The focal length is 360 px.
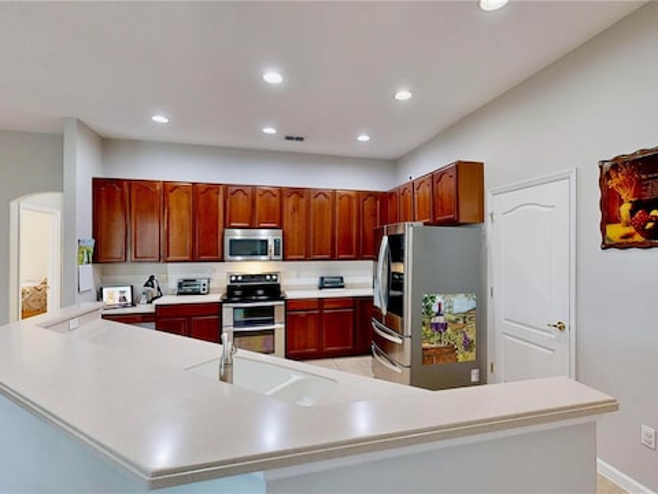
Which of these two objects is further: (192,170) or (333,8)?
(192,170)

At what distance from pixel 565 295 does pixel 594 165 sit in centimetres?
92

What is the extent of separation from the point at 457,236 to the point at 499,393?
8.28 ft

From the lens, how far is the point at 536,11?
206 centimetres

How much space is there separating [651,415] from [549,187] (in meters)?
1.58

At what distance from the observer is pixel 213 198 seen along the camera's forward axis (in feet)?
15.5

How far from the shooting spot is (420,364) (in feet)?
11.1

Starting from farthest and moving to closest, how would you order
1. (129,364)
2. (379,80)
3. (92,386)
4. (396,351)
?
1. (396,351)
2. (379,80)
3. (129,364)
4. (92,386)

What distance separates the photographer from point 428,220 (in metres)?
3.89

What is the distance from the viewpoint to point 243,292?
15.5 ft

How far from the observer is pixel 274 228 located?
4926 mm

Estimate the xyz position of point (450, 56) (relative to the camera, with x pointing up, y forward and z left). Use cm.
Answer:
(136, 257, -88)

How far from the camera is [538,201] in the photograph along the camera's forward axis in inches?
110

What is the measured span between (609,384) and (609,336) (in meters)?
0.31

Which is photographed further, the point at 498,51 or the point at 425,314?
the point at 425,314

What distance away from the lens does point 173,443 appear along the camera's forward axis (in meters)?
0.78

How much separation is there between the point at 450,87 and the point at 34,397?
3260mm

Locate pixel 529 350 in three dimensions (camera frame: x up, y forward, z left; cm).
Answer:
(-84, 287, -163)

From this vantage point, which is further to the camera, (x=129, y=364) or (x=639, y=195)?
(x=639, y=195)

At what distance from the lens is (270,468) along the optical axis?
2.44 ft

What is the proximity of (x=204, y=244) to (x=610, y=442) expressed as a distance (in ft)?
14.3

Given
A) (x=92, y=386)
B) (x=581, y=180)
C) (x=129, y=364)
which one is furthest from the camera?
(x=581, y=180)

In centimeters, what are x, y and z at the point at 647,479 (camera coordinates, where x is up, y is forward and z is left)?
(-134, 200, -184)
